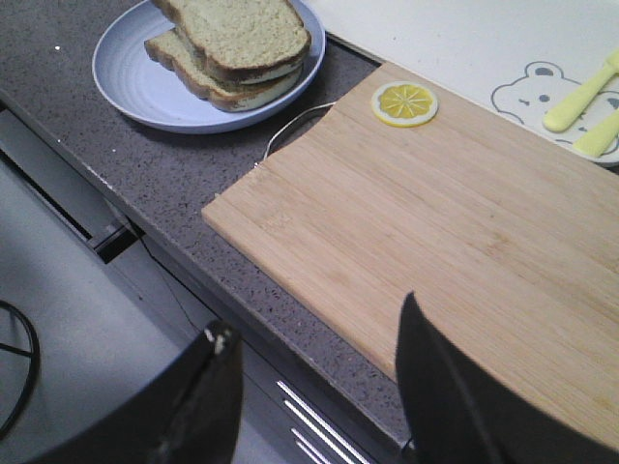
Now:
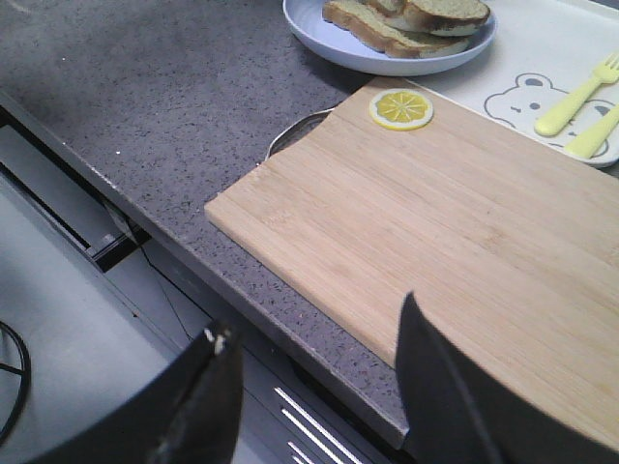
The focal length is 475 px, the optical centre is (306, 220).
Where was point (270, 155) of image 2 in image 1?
[268, 154]
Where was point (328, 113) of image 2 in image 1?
[329, 108]
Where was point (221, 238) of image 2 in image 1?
[218, 242]
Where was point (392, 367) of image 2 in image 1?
[390, 378]
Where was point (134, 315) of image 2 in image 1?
[140, 298]
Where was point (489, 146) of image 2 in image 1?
[495, 144]
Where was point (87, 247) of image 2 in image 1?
[89, 239]
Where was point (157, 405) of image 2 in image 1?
on the gripper
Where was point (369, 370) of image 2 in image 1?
[368, 381]
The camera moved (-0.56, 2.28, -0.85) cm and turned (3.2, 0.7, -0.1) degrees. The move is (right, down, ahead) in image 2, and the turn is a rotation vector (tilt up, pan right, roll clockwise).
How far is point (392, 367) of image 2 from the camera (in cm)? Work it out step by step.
Same point in image 1: (390, 378)
Lens distortion: small
Corrected for the turn = (390, 378) rotated by (-3.2, -0.7, 0.1) degrees = (385, 408)
Disparity in y = 408 − 367 = 41 px
Pixels from centre = 408 − 220 = 188 px
Depth = (focal length × move down − pixels from centre × move ahead) / disparity = (475 × 2.28 − 188 × (-0.85)) / 41 = (1083 − (-159.8)) / 41 = 1242.8 / 41 = 30.3 cm
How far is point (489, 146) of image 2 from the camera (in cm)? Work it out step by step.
Same point in image 1: (495, 144)
Lens distortion: small
Corrected for the turn = (495, 144) rotated by (-3.2, -0.7, 0.1) degrees = (487, 172)
Disparity in y = 172 − 146 = 26 px
Pixels from centre = 172 − 220 = -48 px
Depth = (focal length × move down − pixels from centre × move ahead) / disparity = (475 × 2.28 − (-48) × (-0.85)) / 26 = (1083 − 40.8) / 26 = 1042.2 / 26 = 40.1 cm
